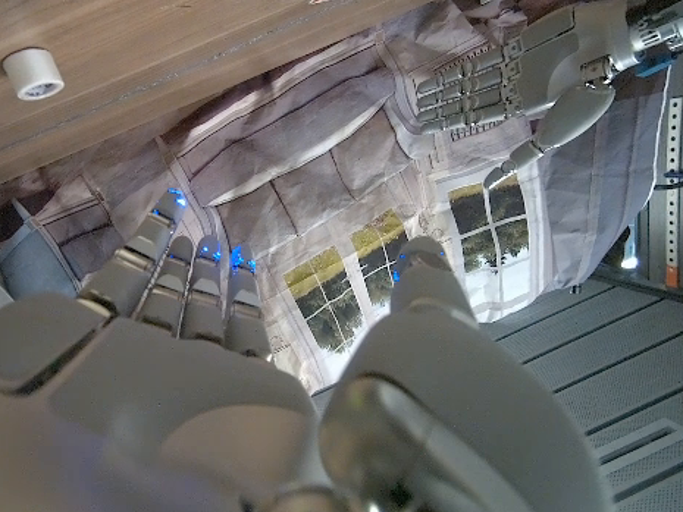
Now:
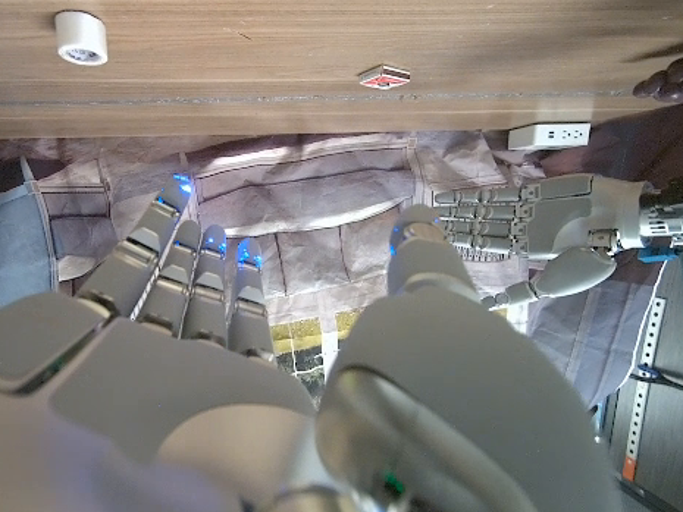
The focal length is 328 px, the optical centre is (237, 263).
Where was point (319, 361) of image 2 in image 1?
[347, 285]
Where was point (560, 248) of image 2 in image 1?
[555, 94]
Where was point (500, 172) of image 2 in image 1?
[478, 32]
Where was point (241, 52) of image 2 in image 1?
[184, 21]
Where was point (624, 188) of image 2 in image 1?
[609, 8]
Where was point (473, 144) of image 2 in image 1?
[443, 13]
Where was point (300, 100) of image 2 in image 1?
[255, 42]
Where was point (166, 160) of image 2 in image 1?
[145, 150]
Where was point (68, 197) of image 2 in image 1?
[68, 220]
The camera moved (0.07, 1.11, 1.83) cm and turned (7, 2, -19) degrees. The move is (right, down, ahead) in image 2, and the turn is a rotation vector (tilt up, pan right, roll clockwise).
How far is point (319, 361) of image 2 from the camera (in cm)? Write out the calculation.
Same point in image 1: (347, 285)
Lens distortion: small, but non-square pixels can throw off triangulation
Depth by eye: about 82.7 cm
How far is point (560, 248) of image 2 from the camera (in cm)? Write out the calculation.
Same point in image 1: (555, 94)
Lens distortion: small, but non-square pixels can throw off triangulation
Depth by eye: about 38.1 cm
